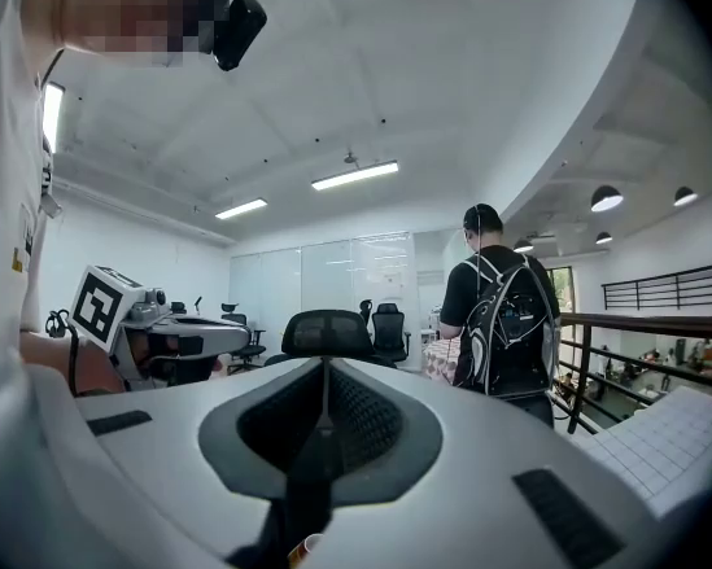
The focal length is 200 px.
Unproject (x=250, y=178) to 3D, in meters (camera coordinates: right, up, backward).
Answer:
(-2.021, 2.074, -3.201)

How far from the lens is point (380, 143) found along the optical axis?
107.97 inches

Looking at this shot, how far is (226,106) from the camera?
1713 mm

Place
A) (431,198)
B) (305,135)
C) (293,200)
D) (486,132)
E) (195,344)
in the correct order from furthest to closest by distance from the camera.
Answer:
(293,200)
(431,198)
(305,135)
(486,132)
(195,344)

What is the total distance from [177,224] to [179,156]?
1.557 meters

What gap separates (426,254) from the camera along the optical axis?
11.103 feet

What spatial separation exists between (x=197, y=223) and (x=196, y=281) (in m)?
1.417

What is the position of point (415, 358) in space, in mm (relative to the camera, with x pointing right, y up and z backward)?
(1003, -1231, -3215)

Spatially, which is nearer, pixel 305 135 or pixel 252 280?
pixel 305 135

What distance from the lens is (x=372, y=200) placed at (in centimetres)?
361.9

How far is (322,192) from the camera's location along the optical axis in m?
3.841

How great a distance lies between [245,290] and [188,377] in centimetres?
495.4

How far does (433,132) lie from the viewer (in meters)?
2.495

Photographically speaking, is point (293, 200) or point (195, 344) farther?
point (293, 200)

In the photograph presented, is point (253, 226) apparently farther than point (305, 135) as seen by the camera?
Yes

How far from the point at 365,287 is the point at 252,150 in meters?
3.127

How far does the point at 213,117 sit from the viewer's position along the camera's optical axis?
1803mm

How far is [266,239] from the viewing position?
435.7 centimetres

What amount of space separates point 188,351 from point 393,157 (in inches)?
147.08

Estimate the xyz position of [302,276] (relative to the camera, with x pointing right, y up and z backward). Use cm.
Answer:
(-109.3, 15.4, -397.6)

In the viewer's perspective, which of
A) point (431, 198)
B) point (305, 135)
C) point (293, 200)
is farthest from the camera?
point (293, 200)

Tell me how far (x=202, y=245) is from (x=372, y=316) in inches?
174.57

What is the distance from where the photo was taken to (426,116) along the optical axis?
7.310 ft
